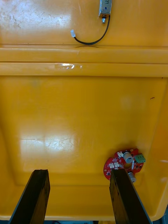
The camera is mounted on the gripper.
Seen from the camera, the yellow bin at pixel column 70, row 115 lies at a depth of 25.3 centimetres.
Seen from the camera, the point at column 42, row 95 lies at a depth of 23.8 centimetres.
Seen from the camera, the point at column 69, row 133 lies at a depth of 26.8 centimetres.
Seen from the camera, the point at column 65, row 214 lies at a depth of 27.9 centimetres.
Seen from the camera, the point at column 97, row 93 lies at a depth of 23.7 centimetres.
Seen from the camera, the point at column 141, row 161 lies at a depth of 27.5 centimetres.
